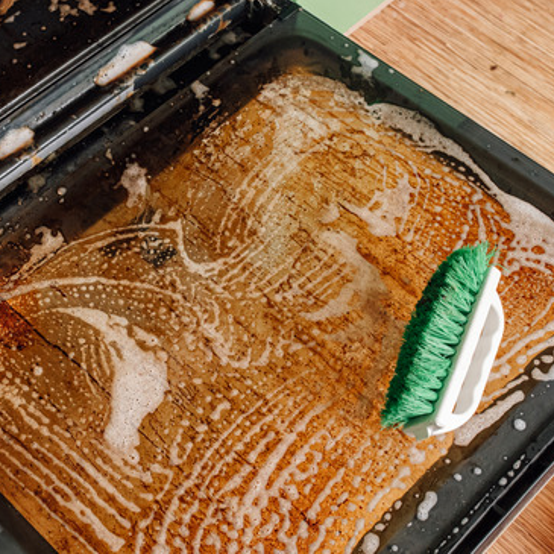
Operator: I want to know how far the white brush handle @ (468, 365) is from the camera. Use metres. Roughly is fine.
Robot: 0.90 m
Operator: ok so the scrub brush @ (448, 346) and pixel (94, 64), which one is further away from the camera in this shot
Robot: Pixel (94, 64)
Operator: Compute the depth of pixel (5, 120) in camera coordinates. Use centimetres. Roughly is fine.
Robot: 103 cm
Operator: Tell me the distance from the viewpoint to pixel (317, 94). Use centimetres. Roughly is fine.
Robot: 107 cm
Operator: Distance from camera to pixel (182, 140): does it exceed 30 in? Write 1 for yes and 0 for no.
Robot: 1
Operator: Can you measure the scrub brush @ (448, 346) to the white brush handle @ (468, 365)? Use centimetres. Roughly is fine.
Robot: 2 cm
